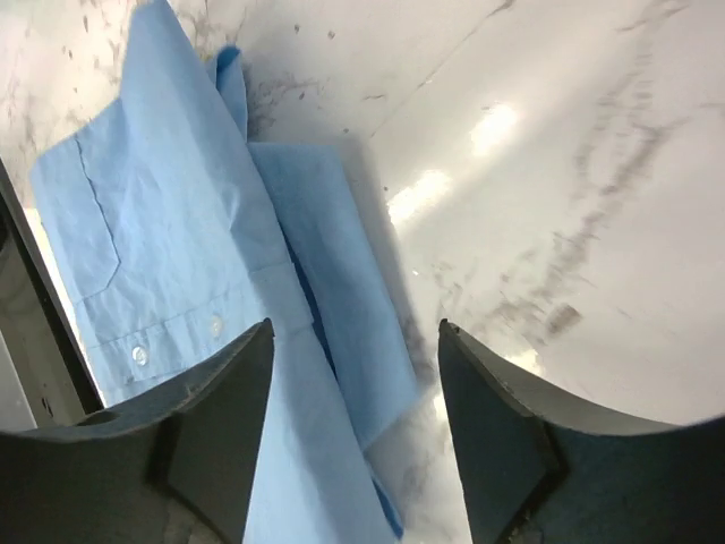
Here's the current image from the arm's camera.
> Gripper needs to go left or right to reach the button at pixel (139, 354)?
left
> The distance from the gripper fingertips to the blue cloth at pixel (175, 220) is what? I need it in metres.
0.130
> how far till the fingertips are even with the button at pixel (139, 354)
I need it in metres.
0.055
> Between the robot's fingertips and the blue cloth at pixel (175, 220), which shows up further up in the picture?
the blue cloth at pixel (175, 220)
